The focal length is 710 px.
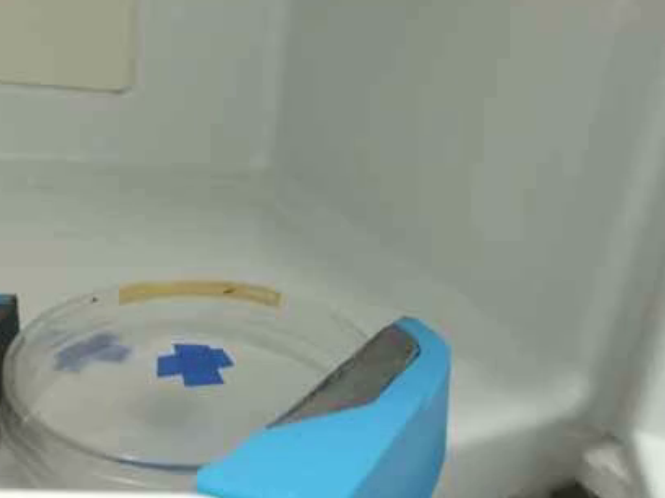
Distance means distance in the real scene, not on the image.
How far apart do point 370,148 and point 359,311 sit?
98 mm

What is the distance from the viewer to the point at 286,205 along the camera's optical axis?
0.384 m

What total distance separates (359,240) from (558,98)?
0.440ft

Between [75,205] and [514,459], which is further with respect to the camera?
[75,205]

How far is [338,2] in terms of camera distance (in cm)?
36.3

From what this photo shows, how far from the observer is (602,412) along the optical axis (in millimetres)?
241

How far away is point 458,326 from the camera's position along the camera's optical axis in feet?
0.903

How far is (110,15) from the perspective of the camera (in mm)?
377

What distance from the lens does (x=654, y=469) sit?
186 mm

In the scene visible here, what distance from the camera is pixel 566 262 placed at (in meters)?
0.243

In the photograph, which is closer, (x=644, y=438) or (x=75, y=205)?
(x=644, y=438)

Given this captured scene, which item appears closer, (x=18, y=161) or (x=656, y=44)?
(x=656, y=44)

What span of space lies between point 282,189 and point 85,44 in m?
0.120

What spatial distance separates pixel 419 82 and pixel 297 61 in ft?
0.356

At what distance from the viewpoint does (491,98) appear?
274 millimetres

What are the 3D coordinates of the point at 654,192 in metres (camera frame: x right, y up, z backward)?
(0.099, 0.017, -0.210)

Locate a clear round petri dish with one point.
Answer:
[147,422]

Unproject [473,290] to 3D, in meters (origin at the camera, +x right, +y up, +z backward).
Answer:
(0.058, -0.017, -0.286)
